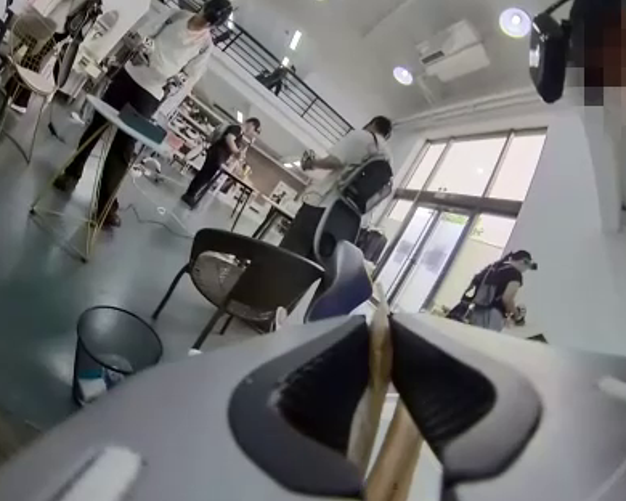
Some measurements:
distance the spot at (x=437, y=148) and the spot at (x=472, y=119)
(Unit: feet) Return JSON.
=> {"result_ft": 4.0}
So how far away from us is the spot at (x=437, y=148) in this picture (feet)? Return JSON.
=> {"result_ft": 16.4}
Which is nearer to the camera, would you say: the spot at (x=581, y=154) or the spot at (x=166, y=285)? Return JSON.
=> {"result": "spot at (x=166, y=285)"}
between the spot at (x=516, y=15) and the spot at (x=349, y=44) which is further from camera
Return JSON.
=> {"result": "spot at (x=349, y=44)"}
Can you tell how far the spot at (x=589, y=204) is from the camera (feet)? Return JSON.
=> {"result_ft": 5.5}
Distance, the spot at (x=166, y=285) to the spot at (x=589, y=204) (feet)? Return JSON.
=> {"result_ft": 13.7}
